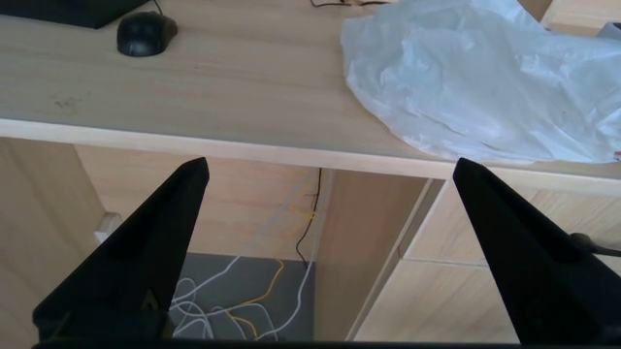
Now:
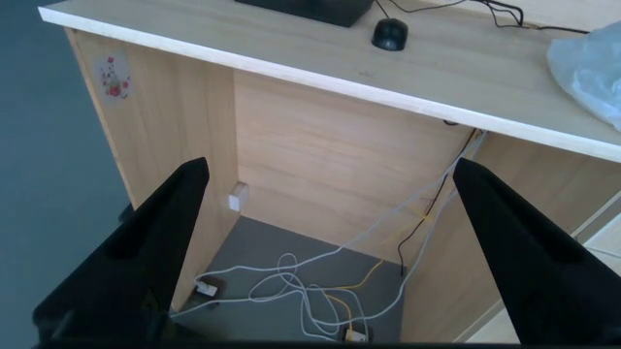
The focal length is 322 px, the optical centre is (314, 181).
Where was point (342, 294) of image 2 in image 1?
[248, 310]
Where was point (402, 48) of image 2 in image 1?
[160, 51]
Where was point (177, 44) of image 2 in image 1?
out of view
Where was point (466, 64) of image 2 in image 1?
[239, 63]
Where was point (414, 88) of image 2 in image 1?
[128, 116]
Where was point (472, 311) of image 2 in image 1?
[345, 320]
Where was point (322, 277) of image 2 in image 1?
[224, 295]
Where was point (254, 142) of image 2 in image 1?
[105, 165]
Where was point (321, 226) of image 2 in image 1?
[215, 240]
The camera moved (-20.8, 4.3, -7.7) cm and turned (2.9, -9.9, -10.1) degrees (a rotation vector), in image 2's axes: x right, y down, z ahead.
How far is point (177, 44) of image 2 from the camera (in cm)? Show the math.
Match in image 1: out of view, so can't triangulate
Estimated depth: about 38.5 cm
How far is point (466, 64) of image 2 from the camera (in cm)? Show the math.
Match in image 1: (239, 63)
Lens distortion: small
Corrected for the turn = (239, 63) rotated by (-2.9, 9.9, 10.1) degrees = (316, 77)
Disparity in x = 316 - 466 = -150 px
Pixels from centre = 316 - 314 = 2 px
Depth = (focal length * move right - pixels from centre * move ahead) / disparity = (322 * (-20.8) - 2 * (-7.7)) / (-150) = (-6697.6 - (-15.4)) / (-150) = -6682.2 / (-150) = 44.5 cm
